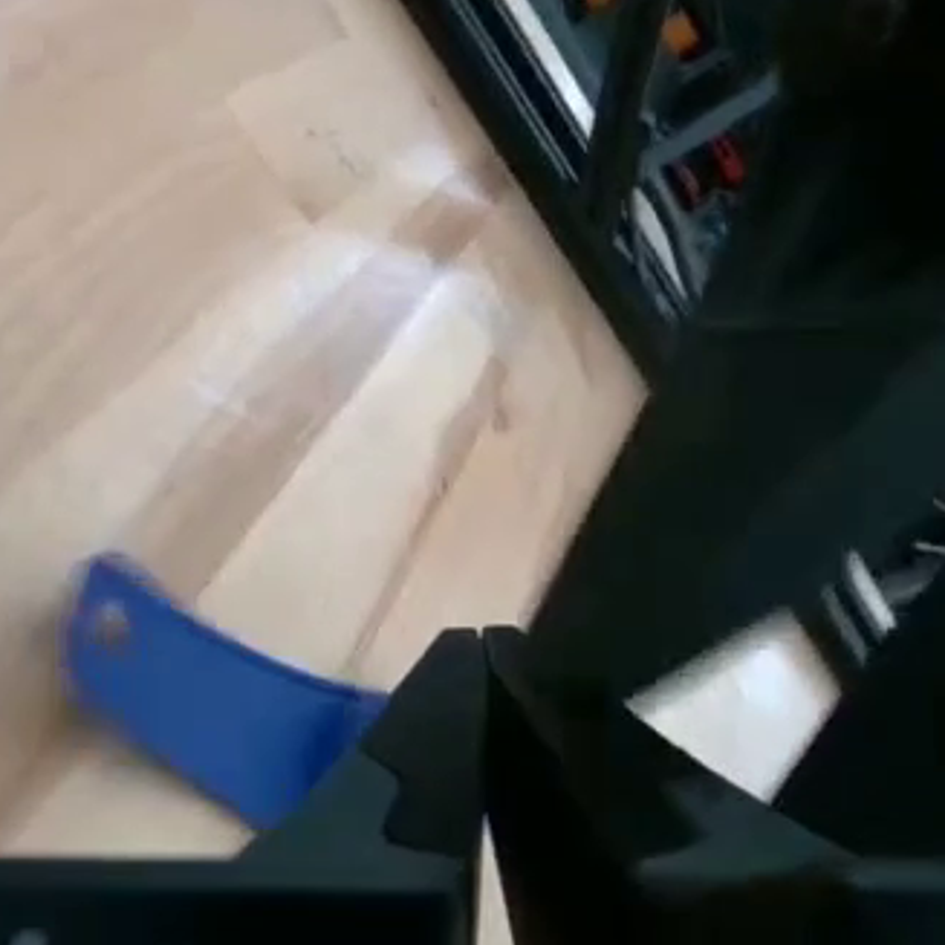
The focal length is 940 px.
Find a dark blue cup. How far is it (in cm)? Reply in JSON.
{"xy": [192, 697], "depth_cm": 19.2}
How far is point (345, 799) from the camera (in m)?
0.07
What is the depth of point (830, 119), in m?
0.09
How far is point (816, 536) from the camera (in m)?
0.07
